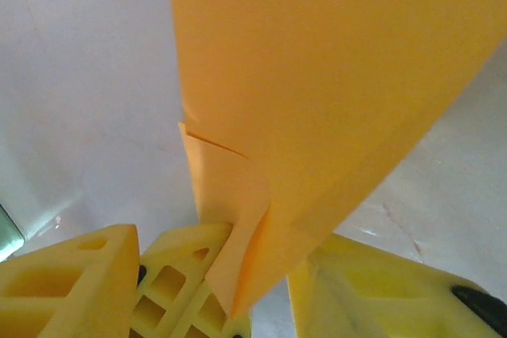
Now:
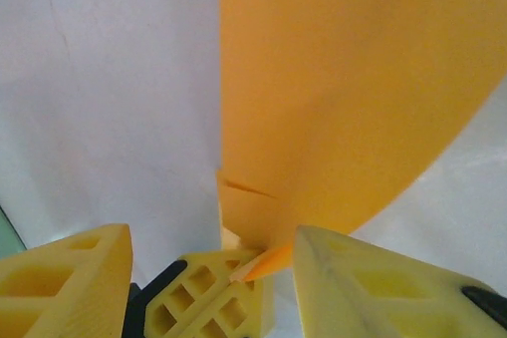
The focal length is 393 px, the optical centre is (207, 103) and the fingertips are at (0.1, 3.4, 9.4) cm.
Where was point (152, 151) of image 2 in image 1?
[136, 123]
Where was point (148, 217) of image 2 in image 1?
[137, 198]
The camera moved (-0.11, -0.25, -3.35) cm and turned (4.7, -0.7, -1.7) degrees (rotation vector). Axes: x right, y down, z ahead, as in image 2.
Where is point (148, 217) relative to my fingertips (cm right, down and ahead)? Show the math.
Match in image 1: (137, 198)
Lens distortion: small, but the point shifts too little to triangulate reliably
Depth by eye ≈ 25.7 cm
Right of the camera = (x - centre x) * depth / focal length = (148 - 207) * 25.7 / 393 = -3.9 cm
Down from the camera = (y - centre y) * depth / focal length = (217 - 103) * 25.7 / 393 = 7.5 cm
Offset = (right, down, depth) - fingertips = (-3.9, 7.5, 25.7) - (0.1, 3.4, 9.4) = (-4.0, 4.1, 16.3) cm
Would the fingertips close on that exact spot? no
